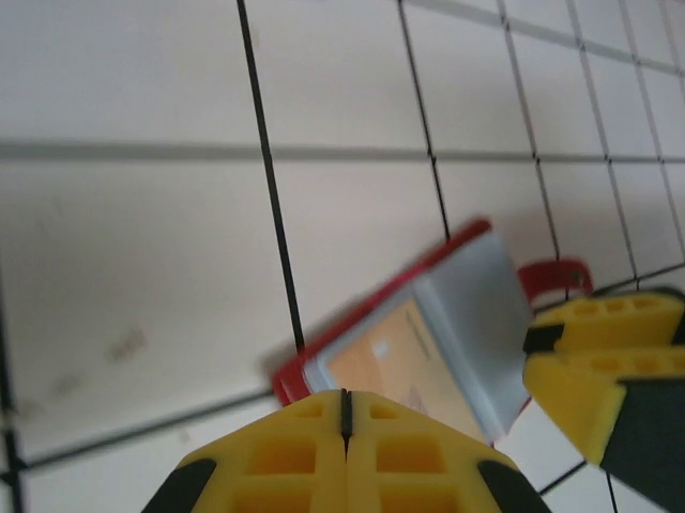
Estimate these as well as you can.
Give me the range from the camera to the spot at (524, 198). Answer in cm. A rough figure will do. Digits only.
28
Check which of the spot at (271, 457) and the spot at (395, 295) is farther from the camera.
spot at (395, 295)
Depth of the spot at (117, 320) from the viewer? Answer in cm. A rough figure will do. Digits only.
15
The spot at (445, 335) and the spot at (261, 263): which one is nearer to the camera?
spot at (261, 263)
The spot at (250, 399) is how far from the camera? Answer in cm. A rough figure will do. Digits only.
16
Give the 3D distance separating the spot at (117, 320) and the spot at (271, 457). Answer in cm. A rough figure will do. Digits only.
10
